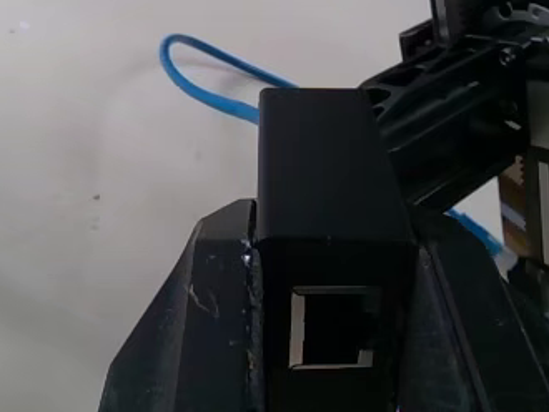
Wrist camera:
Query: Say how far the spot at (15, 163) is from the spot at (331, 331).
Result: 0.185m
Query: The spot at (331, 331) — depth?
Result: 0.083m
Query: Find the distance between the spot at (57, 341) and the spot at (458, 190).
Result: 0.125m
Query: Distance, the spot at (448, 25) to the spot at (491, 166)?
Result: 0.037m
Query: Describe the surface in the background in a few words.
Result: A plain, pale, off-white surface with small specks.
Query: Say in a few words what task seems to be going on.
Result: Unclear; no object is visibly being handled.
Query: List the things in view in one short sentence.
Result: There are black gripper or robot parts, a blue cable, and a pale surface.
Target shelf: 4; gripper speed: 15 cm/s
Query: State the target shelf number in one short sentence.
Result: The target shelf is number 4.
